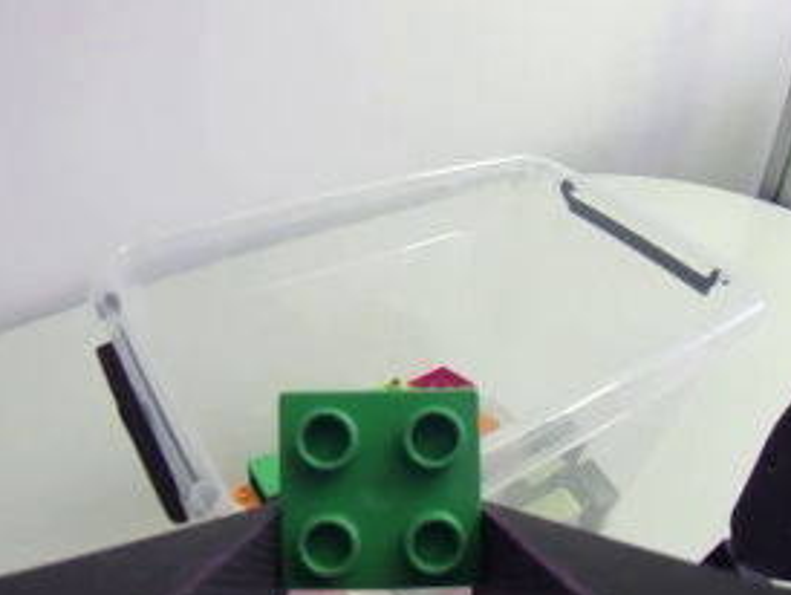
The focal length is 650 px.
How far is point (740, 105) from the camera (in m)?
1.113
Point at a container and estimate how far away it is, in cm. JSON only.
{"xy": [607, 348], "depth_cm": 38.7}
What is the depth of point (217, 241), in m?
0.310
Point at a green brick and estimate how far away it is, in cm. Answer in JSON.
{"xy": [385, 486], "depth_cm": 9.7}
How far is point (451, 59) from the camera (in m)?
0.667
